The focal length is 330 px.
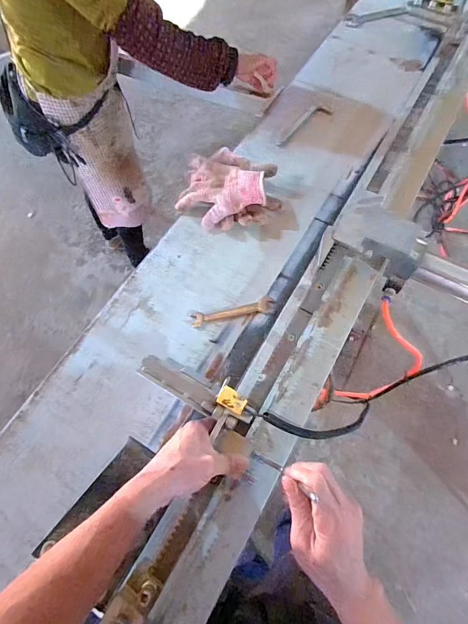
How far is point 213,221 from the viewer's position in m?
0.65

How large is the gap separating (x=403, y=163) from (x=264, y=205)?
0.32 metres

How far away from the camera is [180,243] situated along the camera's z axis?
2.118ft

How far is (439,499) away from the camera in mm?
1217

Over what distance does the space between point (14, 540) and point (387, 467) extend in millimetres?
1208

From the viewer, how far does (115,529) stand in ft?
1.09

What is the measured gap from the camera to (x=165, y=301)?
1.956 feet

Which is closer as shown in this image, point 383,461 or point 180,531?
point 180,531

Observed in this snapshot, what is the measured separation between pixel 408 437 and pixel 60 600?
1.30 metres

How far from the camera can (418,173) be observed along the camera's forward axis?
71.5 cm

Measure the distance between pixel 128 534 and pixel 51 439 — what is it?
23.6 centimetres

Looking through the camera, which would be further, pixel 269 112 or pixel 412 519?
pixel 412 519

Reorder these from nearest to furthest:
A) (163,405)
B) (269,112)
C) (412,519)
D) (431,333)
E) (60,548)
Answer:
(60,548)
(163,405)
(269,112)
(412,519)
(431,333)

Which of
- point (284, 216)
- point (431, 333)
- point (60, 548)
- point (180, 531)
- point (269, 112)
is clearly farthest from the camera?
point (431, 333)

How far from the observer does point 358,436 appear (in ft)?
4.25

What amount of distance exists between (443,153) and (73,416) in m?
2.27

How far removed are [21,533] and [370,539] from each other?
3.833ft

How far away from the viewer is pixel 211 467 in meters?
0.39

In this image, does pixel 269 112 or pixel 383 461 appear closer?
pixel 269 112

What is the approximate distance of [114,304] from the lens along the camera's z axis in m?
0.59

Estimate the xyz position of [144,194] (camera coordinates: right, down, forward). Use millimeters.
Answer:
(-326, -429, 1217)

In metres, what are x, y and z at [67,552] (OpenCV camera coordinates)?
(-0.159, 0.231, 0.319)

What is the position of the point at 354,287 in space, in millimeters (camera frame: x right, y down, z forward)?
(226, -46, 623)
